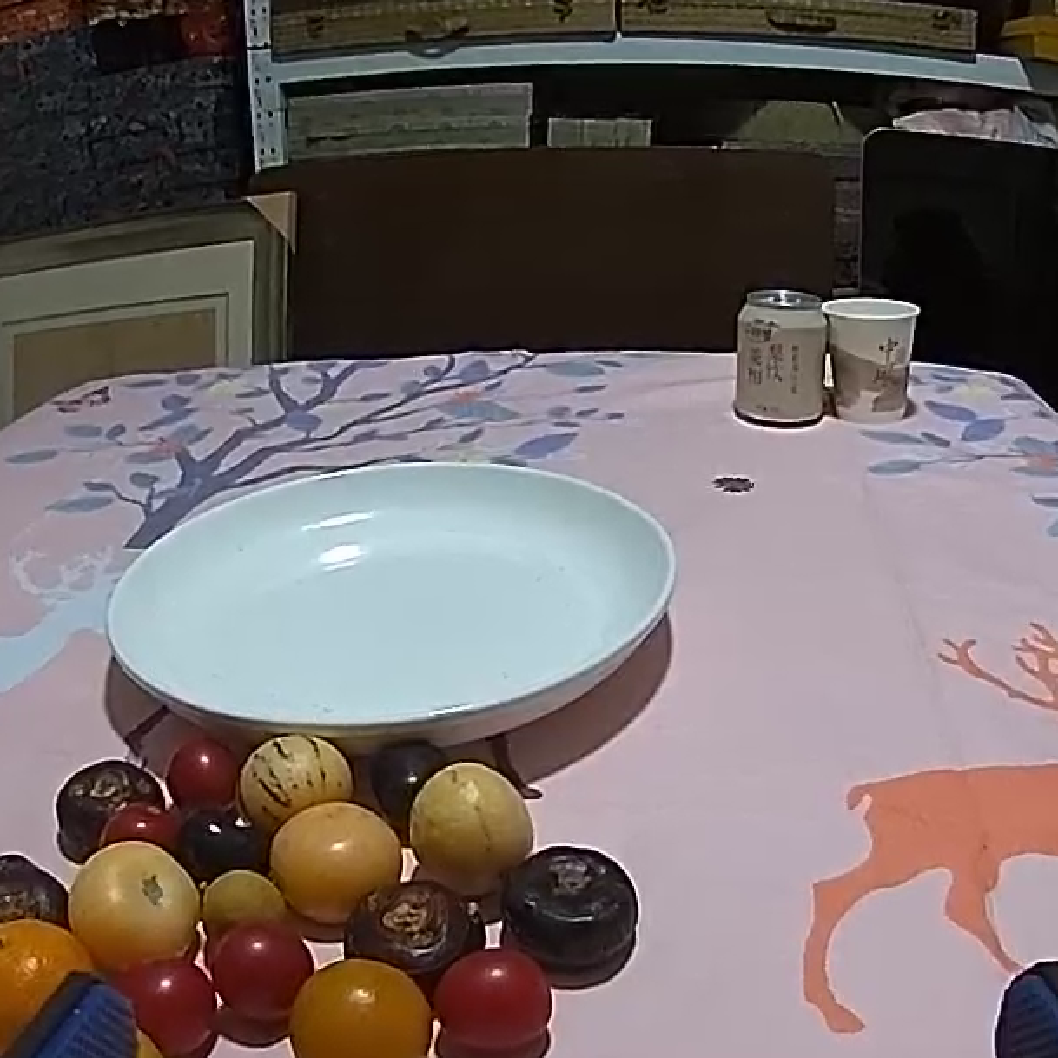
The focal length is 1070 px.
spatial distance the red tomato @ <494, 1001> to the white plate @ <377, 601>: 270 millimetres
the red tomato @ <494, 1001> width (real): 32 millimetres
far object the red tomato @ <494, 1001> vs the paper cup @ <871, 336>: The paper cup
